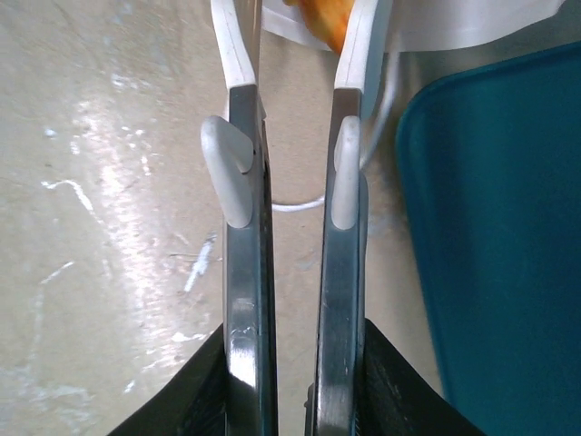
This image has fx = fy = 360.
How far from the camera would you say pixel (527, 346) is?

0.209 m.

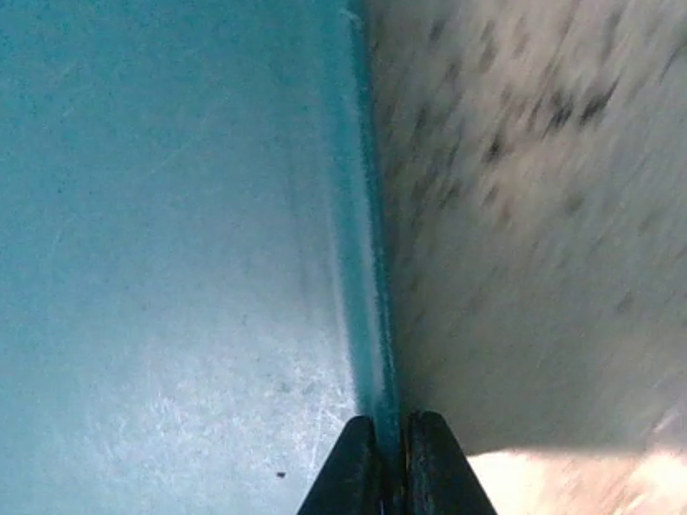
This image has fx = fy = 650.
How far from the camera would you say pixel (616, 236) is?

0.078 m.

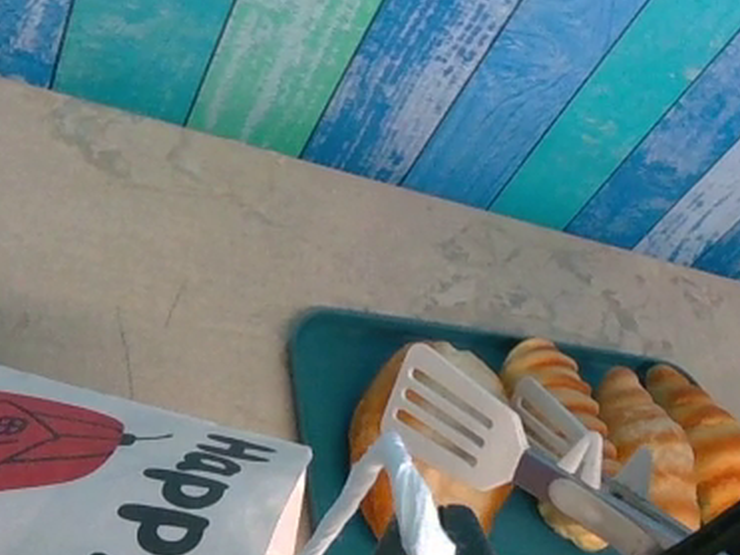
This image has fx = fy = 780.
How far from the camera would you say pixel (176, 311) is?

0.467 m.

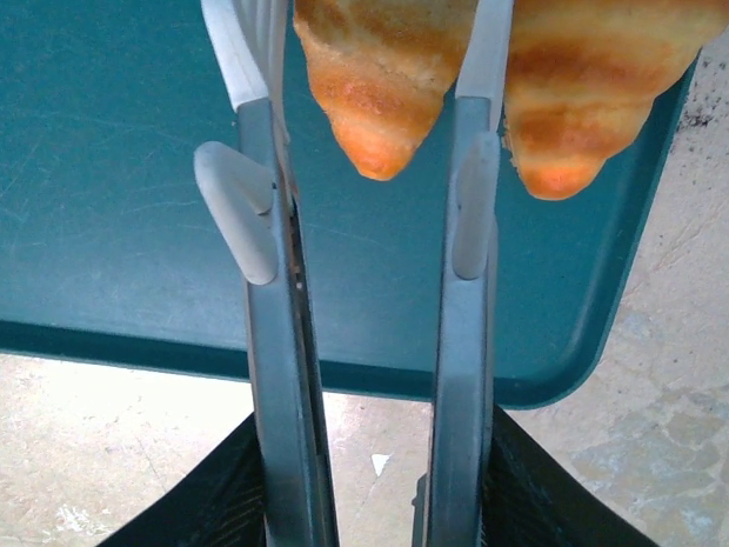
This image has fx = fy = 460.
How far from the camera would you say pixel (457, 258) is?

0.076 m.

